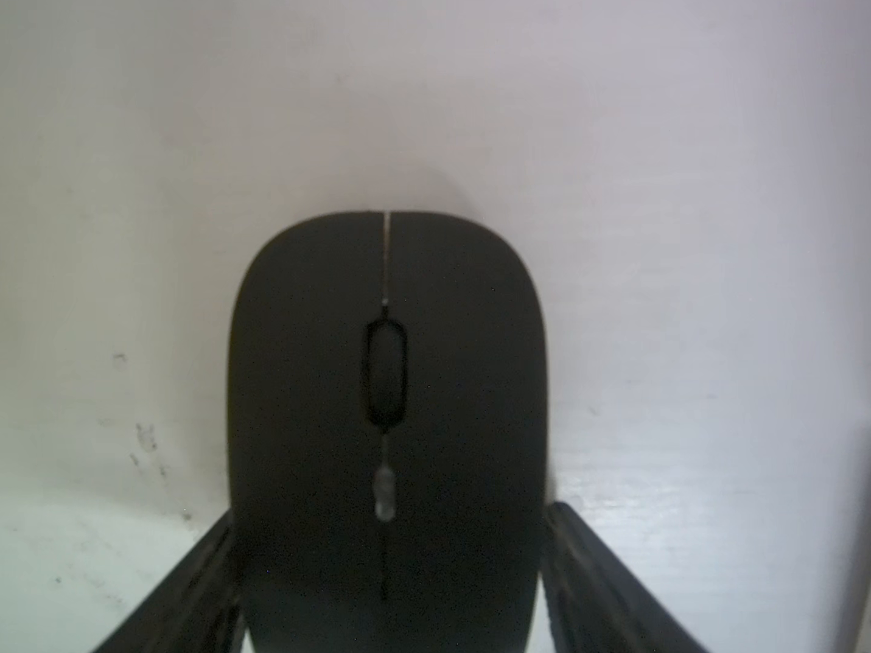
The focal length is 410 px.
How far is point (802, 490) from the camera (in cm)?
9.1
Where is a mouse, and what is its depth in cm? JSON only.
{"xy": [389, 417], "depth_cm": 6.9}
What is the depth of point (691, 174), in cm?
7.8
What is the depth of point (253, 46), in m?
0.076
